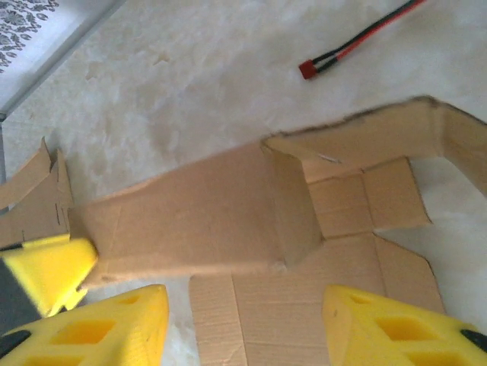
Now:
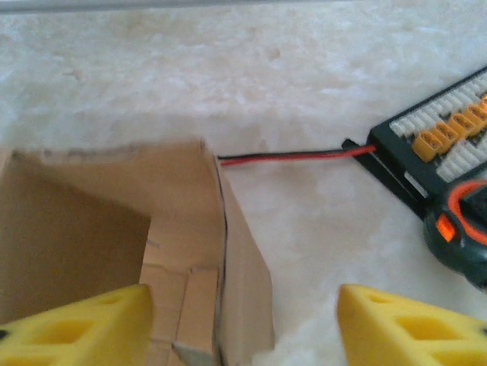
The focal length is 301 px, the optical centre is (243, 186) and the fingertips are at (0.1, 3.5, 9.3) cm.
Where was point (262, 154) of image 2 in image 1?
[377, 22]
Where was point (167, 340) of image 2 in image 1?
[368, 231]
